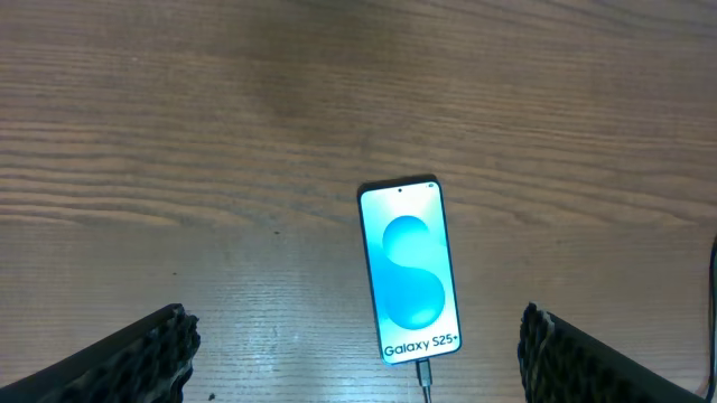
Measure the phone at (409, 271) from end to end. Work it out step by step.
Real span: about 15.9 cm
Endpoints: (397, 179), (422, 357)
Span in the image = sqrt((422 - 397)^2 + (357 - 179)^2) = 180 px
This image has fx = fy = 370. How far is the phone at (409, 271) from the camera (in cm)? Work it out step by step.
Depth = focal length * real span / span in the image = 370 * 15.9 / 180 = 32.7 cm
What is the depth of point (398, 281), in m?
0.32
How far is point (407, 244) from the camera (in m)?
0.32
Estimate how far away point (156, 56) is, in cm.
29.6
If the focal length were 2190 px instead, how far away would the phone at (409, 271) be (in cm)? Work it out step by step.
Depth = focal length * real span / span in the image = 2190 * 15.9 / 180 = 193.4 cm
